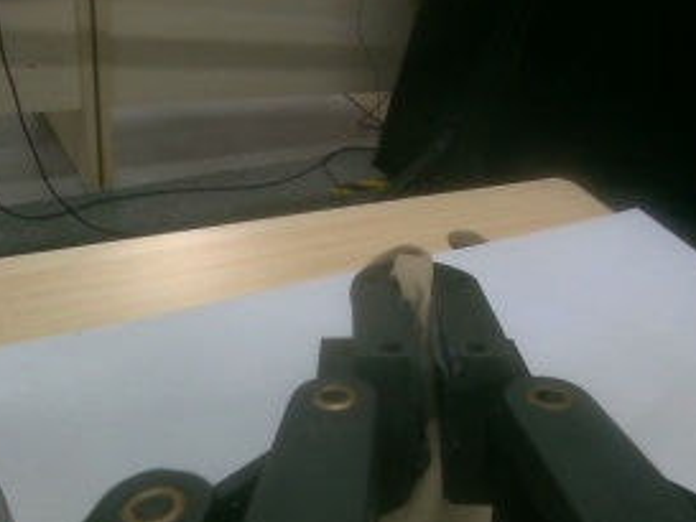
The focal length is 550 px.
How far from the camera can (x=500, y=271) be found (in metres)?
0.474

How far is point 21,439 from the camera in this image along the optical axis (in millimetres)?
263

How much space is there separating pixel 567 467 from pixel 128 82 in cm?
149.4

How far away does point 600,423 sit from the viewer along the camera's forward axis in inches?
2.57

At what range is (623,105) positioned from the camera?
4.139ft

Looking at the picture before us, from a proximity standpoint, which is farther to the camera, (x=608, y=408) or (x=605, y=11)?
(x=605, y=11)

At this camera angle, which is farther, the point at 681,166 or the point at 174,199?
the point at 174,199

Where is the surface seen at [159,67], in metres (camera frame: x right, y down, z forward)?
(-0.468, -0.481, 1.383)

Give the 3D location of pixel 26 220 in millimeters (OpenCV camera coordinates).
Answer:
(-761, -96, 1313)

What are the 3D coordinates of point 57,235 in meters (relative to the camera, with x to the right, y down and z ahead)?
(-0.683, -0.059, 1.304)

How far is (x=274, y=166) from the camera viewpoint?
1808mm

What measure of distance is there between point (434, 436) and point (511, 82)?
5.142 feet

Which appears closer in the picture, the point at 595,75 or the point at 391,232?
the point at 391,232

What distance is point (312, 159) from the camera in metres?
1.898

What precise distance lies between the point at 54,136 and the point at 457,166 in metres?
1.092

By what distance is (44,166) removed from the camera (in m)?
1.431

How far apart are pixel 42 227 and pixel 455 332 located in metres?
1.431

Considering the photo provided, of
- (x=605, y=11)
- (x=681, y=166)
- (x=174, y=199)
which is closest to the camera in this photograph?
(x=681, y=166)

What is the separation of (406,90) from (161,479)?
5.064ft

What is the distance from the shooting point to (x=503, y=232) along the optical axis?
56.5 cm

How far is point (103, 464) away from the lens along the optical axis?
0.263 meters

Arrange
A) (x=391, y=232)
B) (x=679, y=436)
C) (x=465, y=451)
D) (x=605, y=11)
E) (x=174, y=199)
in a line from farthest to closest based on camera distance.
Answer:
(x=174, y=199) → (x=605, y=11) → (x=391, y=232) → (x=679, y=436) → (x=465, y=451)

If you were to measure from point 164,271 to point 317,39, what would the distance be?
4.364 ft
